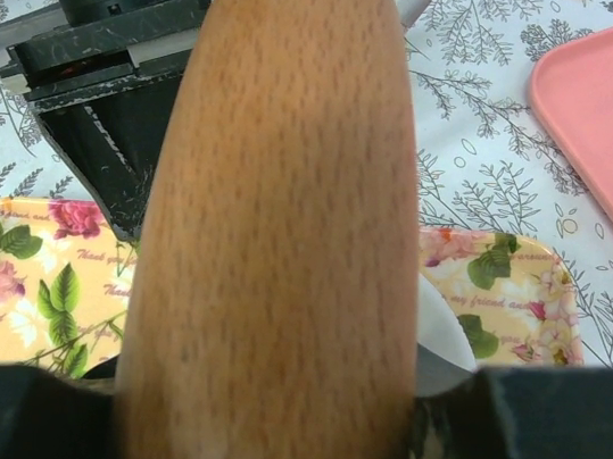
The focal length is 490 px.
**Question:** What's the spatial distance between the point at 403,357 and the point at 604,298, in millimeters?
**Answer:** 223 mm

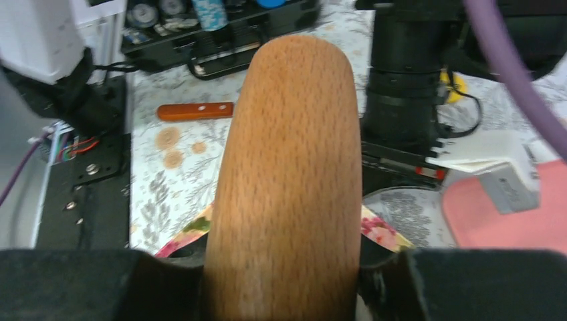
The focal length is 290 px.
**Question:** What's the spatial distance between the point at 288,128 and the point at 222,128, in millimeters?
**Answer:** 369 mm

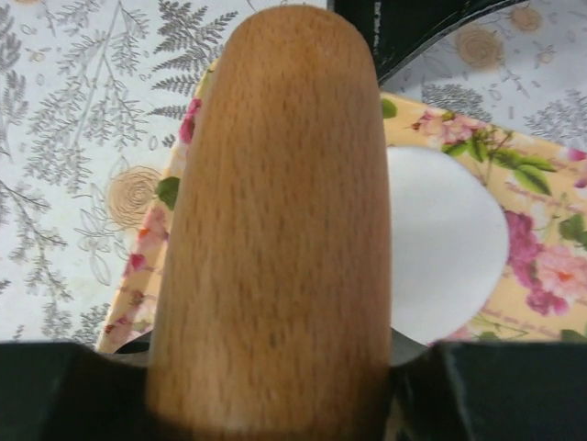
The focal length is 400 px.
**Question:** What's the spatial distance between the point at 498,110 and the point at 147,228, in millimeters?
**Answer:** 229 mm

